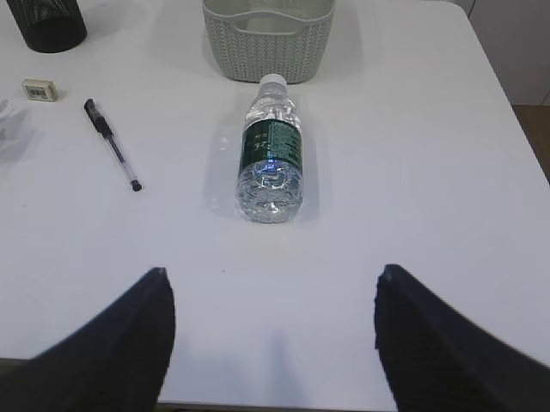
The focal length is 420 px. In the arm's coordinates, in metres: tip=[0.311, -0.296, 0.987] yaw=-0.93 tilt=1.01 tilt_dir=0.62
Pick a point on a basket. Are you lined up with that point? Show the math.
Basket: at (268, 42)
Where the gripper would land if lowered vertically: (260, 393)
Gap right in the picture ≈ 0.009 m
Gap up in the picture ≈ 0.351 m
Picture right, in the arm's axes = (cos(yaw), sin(yaw)) = (cos(-0.93), sin(-0.93)) = (0.598, -0.802)
Picture up, in the arm's axes = (-sin(yaw), cos(yaw)) = (0.802, 0.598)
Move = gap right · picture right + gap up · picture up = 0.009 · (0.598, -0.802) + 0.351 · (0.802, 0.598) = (0.287, 0.203) m
New position = tip + move = (0.311, -0.296) + (0.287, 0.203) = (0.598, -0.093) m
Distance to move = √(0.287² + 0.203²) = 0.352 m
Lined up (within 0.02 m)? 0.352 ≥ 0.02, so no
